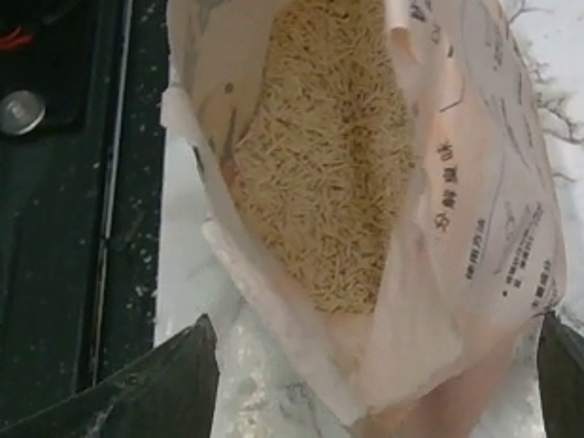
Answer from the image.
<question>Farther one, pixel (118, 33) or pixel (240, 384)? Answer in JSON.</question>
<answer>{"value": "pixel (118, 33)"}</answer>
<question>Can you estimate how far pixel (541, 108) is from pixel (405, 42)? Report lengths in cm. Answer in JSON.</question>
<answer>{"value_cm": 25.2}</answer>
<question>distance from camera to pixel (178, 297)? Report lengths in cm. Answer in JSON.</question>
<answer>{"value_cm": 38.4}</answer>
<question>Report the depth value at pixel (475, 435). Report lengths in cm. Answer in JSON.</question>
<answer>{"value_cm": 32.1}</answer>
